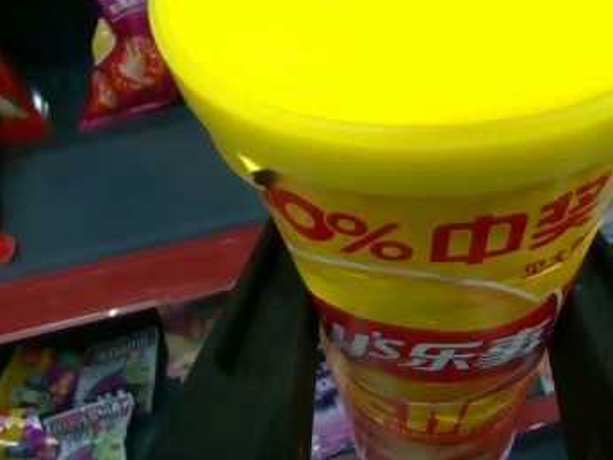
- closer one? pixel [20, 295] / pixel [118, 362]
= pixel [20, 295]
- For my depth test, please say which of pixel [184, 328] and pixel [57, 254] is the farther object.
= pixel [184, 328]
- Report the depth value at pixel [29, 264]. (in mm) Leave out the unit.
= 409
- I want to know how far pixel [20, 152] is from the camera. (in mm) Leave out the unit.
= 515
- What's the camera depth reading for pixel [147, 73]? (in mm) Leave out the unit.
= 493
